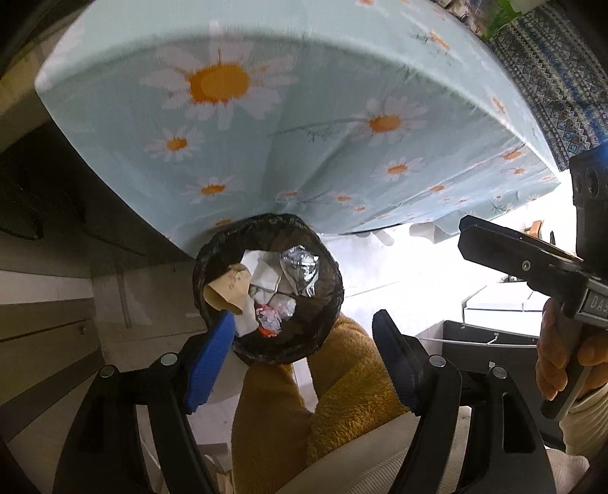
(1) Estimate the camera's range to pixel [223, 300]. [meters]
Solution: 0.381
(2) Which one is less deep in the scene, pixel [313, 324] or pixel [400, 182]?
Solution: pixel [400, 182]
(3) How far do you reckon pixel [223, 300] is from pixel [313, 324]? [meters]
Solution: 0.173
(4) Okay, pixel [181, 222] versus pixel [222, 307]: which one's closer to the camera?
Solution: pixel [181, 222]
